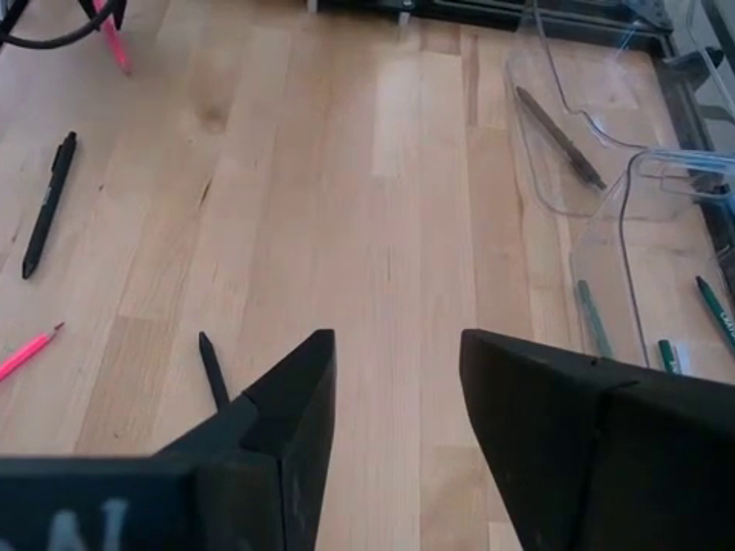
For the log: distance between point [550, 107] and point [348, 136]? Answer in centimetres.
23.3 cm
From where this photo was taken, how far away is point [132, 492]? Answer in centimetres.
3.3 cm
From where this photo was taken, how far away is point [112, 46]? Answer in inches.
19.8 in
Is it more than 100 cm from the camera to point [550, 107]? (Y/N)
N
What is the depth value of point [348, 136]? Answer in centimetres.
48.8 cm
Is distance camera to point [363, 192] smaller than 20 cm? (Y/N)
N
